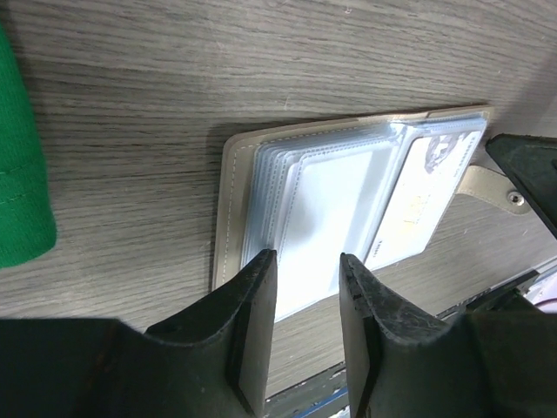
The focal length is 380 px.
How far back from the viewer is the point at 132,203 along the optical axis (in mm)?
124

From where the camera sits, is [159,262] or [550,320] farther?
[159,262]

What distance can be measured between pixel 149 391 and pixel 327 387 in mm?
331

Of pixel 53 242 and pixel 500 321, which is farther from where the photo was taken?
pixel 53 242

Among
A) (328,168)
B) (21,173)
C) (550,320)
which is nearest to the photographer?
(550,320)

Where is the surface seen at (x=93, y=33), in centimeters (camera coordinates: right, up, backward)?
(-4.3, 4.1, -9.1)

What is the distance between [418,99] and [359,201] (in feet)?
0.174

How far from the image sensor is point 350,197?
0.162m

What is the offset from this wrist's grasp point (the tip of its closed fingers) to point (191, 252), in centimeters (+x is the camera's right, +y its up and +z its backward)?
(-4.5, 0.2, -0.1)

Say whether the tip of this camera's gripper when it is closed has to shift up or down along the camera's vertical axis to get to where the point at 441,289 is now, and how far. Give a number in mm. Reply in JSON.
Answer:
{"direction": "down", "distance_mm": 59}

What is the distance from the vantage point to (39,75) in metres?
0.091

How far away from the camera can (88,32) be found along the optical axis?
0.091 m

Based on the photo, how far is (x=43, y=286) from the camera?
0.412ft

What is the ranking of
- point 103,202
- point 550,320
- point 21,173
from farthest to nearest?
point 103,202
point 21,173
point 550,320

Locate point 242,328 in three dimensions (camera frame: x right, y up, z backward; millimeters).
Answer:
(-7, -25, -79)

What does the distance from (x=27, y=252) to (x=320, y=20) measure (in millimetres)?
103

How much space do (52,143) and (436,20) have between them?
0.455 ft

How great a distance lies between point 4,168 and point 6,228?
1.4cm

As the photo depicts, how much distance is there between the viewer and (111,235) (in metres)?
0.127

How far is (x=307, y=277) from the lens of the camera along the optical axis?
0.183 m

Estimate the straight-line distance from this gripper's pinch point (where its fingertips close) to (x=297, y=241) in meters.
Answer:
0.013

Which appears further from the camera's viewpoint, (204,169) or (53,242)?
(204,169)

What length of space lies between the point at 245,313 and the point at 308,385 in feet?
0.844

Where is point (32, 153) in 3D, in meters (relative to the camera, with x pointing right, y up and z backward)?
(-0.056, 0.013, -0.090)

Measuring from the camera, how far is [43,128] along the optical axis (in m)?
0.098

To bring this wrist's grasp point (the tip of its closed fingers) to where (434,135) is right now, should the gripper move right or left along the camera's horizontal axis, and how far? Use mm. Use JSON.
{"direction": "right", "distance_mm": 62}

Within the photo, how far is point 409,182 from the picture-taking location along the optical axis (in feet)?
0.597
